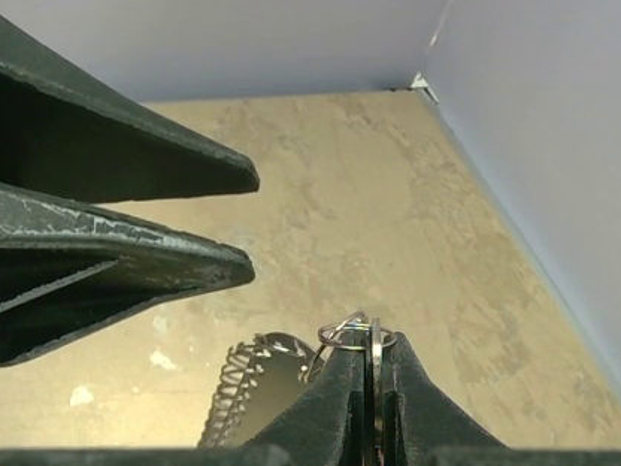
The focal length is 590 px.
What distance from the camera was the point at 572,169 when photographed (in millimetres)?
684

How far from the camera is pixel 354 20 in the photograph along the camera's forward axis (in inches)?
31.64

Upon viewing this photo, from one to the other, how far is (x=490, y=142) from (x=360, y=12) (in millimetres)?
246

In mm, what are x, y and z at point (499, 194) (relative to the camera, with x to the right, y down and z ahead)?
(258, -52, 784)

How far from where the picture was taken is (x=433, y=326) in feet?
2.046

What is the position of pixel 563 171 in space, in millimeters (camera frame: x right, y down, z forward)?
(310, -77, 696)

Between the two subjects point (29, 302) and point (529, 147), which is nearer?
point (29, 302)

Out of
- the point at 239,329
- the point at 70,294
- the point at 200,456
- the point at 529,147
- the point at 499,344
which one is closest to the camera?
the point at 200,456

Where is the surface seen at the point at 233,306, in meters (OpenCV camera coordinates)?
(-0.074, 0.073, 0.583)

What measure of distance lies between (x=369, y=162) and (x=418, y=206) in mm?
87

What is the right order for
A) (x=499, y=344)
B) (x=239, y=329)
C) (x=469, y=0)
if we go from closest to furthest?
(x=239, y=329), (x=499, y=344), (x=469, y=0)

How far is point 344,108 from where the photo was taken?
81.6 centimetres

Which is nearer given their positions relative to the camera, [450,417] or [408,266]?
[450,417]

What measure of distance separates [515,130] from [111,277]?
0.695m

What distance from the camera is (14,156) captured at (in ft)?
0.580

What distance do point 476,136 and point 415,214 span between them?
188 mm

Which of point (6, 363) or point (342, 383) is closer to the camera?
point (342, 383)

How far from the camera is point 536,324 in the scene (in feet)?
2.162

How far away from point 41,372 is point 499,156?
603 mm

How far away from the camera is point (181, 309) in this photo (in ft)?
1.865

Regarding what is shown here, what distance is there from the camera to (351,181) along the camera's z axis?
0.731 meters

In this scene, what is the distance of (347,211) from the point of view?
0.698 meters

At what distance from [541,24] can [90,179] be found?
0.664 metres
